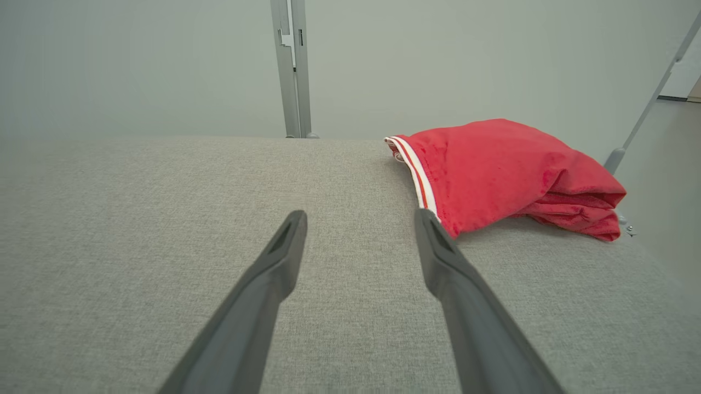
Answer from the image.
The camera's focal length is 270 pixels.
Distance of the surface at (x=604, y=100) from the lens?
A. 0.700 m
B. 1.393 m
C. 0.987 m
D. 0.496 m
A
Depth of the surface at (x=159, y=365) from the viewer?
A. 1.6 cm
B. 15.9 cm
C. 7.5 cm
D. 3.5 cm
B
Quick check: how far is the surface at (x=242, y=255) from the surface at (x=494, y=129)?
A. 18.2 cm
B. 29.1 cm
B
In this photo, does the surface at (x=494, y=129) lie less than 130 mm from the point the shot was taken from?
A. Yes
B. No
B
